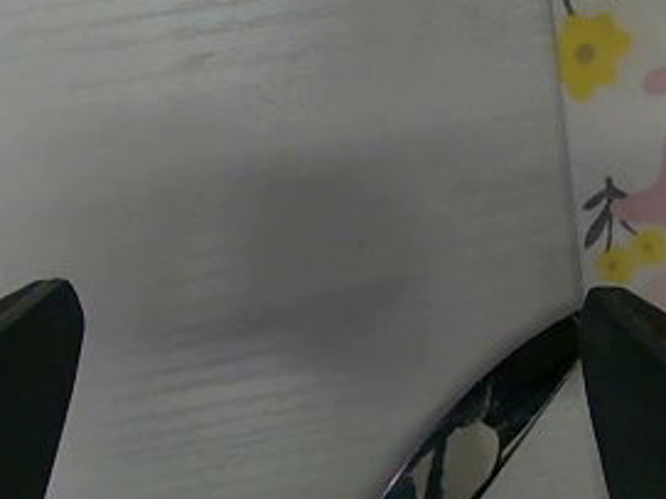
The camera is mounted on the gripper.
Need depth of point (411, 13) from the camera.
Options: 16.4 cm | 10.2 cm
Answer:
16.4 cm
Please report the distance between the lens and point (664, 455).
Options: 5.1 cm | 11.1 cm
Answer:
11.1 cm
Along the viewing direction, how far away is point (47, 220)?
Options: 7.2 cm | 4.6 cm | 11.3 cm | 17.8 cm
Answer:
17.8 cm
